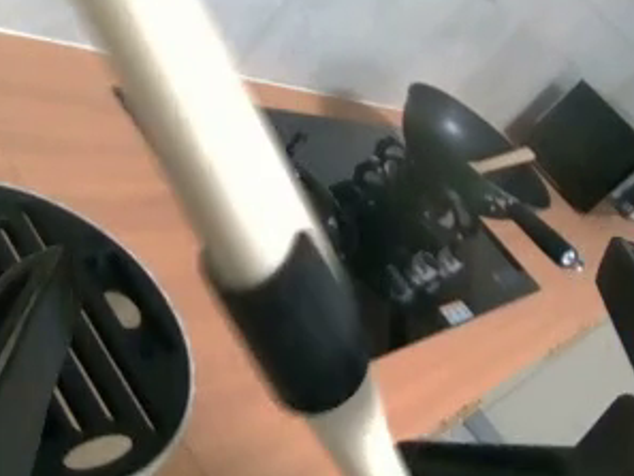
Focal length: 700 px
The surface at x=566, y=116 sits 1.78m from the camera.
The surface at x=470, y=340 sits 0.90m from the camera.
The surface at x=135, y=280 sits 0.30m from the camera.
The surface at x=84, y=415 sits 0.24m from the camera.
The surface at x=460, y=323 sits 0.91m from the camera.
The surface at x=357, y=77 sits 1.23m from the camera.
